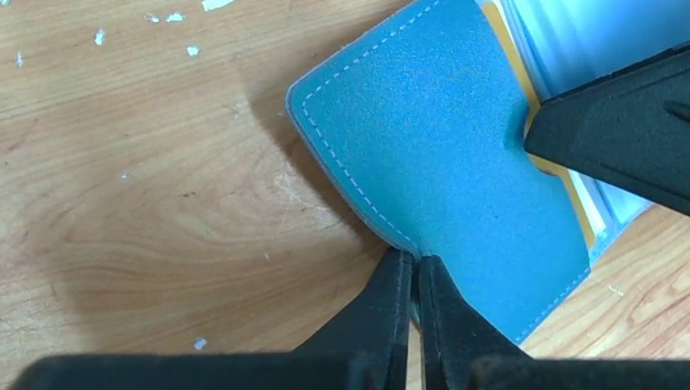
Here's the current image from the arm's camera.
How far off is the spot at pixel column 434, row 23 from whoever took this picture? (Unit: mm)
140 millimetres
How much distance separates the camera from the spot at pixel column 98, row 158? (Unit: mm)
124 millimetres
Has the spot at pixel column 162, row 285 got more than 70 millimetres of space between it and the camera? Yes or no?
yes
Find the distance between the spot at pixel column 609, row 58 and the spot at pixel column 162, row 285. (Unit: mm)
141 millimetres
between the spot at pixel column 609, row 58 and the spot at pixel column 411, row 22 which is further from camera
the spot at pixel column 609, row 58
What distance is the spot at pixel column 399, row 16 from the camera at? (Unit: mm)
139 millimetres
From this vantage point, how far off is the spot at pixel column 259, row 144? (Unit: mm)
136 millimetres
